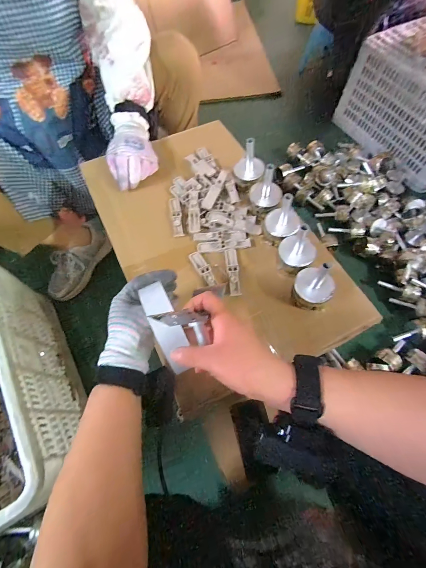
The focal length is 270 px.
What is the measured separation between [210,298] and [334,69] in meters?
1.370

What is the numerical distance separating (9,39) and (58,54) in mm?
87

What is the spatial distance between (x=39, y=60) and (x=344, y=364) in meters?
1.018

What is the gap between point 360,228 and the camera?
897 mm

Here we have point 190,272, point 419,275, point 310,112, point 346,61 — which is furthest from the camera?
point 310,112

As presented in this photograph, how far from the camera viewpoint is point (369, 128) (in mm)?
1126

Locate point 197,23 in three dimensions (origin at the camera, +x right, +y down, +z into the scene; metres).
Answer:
(-0.079, -1.357, 1.427)

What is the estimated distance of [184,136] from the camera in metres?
0.666

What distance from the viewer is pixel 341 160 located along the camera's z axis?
1061 mm

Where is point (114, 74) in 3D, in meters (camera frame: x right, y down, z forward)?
(-0.214, -0.456, 0.594)

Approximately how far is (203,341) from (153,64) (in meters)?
0.659

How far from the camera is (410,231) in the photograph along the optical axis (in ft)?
3.008

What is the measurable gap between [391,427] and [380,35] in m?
1.352

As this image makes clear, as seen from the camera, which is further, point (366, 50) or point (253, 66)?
point (253, 66)

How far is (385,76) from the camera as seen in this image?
3.229ft

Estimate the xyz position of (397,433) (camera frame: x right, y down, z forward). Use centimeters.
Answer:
(17.4, 14.1, 25.8)

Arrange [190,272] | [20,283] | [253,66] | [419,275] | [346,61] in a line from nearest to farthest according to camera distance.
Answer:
[190,272] < [20,283] < [419,275] < [346,61] < [253,66]

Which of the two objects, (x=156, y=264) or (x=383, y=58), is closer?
(x=156, y=264)

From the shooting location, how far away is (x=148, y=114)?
0.635 metres

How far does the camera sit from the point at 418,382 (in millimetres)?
262

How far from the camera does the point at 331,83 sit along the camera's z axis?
47.27 inches

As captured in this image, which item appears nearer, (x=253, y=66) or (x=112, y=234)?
(x=112, y=234)

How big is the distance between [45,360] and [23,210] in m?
0.383
